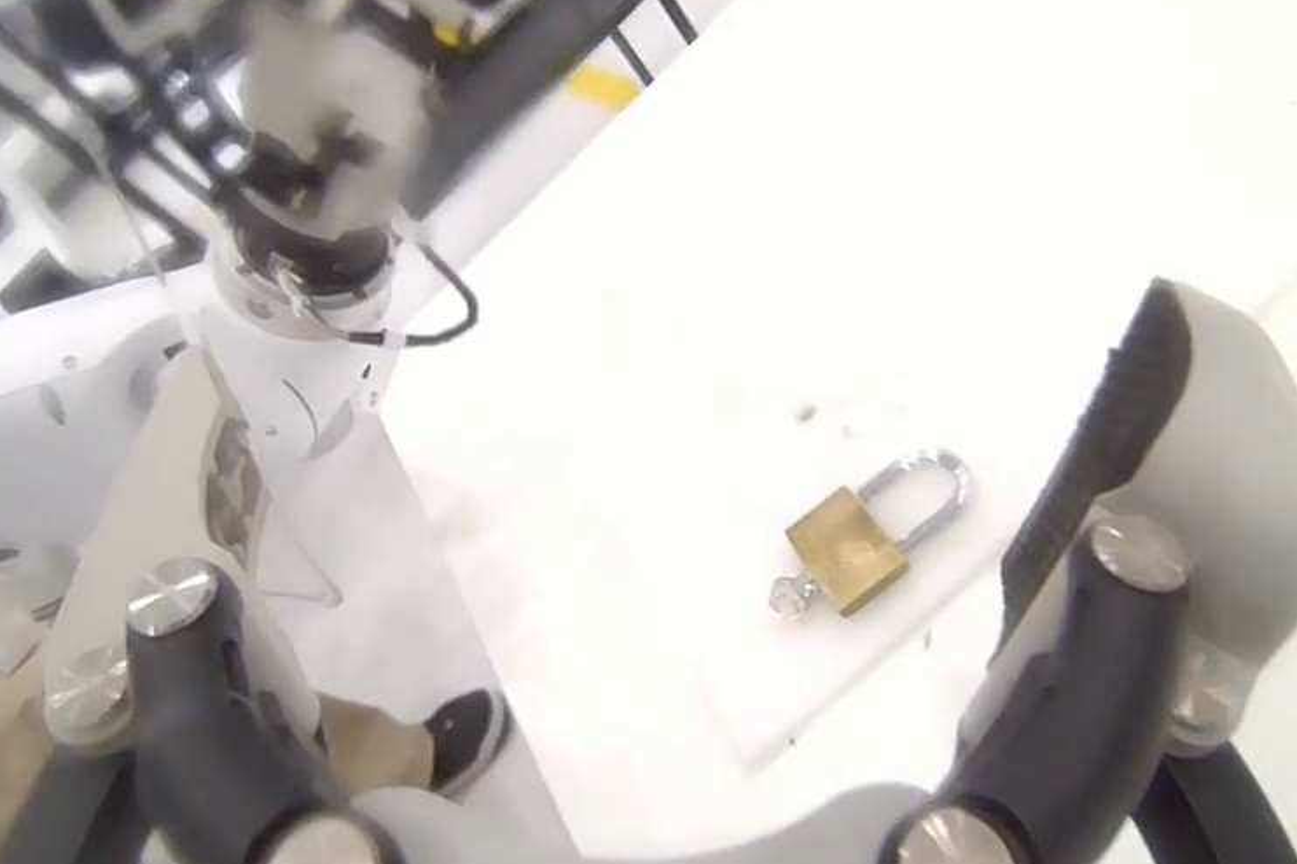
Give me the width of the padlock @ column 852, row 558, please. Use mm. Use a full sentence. The real width of the padlock @ column 852, row 558 is roughly 44 mm.
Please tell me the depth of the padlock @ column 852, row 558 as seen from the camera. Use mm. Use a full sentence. Seen from the camera, the padlock @ column 852, row 558 lies at a depth of 340 mm.
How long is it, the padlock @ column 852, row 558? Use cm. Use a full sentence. The maximum extent of the padlock @ column 852, row 558 is roughly 10.0 cm.
